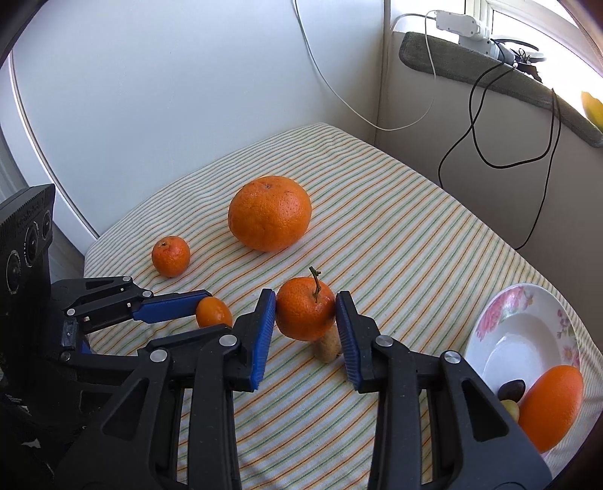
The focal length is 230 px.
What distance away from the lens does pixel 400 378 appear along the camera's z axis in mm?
54

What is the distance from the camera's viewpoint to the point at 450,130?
33.8 centimetres

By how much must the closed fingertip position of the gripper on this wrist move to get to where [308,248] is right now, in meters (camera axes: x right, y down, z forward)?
(0.004, -0.027, 0.078)

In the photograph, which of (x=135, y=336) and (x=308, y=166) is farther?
(x=308, y=166)

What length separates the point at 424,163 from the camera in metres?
0.434

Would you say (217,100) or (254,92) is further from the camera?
(254,92)

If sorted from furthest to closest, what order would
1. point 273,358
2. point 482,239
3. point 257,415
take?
point 482,239 → point 273,358 → point 257,415

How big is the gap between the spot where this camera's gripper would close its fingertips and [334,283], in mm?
60

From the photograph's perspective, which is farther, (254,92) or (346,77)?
(346,77)

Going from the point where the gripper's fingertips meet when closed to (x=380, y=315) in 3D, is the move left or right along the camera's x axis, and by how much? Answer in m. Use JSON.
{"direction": "right", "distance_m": 0.058}

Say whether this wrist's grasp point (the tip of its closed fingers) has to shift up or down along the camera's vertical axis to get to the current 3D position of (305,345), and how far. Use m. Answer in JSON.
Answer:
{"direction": "down", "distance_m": 0.039}

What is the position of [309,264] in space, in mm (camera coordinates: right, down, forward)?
(6, 22, 197)

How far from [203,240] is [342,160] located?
0.650 ft

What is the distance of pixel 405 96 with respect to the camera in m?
0.377

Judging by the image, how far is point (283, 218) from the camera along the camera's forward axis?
178mm

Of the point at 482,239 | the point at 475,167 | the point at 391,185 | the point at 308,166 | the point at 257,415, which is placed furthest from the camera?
the point at 475,167

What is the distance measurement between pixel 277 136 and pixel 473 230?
311 millimetres

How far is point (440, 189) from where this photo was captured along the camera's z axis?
25.0cm

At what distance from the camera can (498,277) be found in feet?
0.552

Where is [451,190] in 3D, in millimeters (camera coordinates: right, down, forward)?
(309, -99, 403)

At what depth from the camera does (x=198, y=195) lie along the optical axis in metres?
0.265

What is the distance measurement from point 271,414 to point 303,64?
0.431m

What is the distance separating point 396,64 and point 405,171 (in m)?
0.284

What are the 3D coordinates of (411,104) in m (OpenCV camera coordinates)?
(0.221, -0.273, 0.378)

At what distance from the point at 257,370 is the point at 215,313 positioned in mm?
73

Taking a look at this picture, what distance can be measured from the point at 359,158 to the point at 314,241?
0.509 feet

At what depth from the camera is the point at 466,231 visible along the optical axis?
0.206m
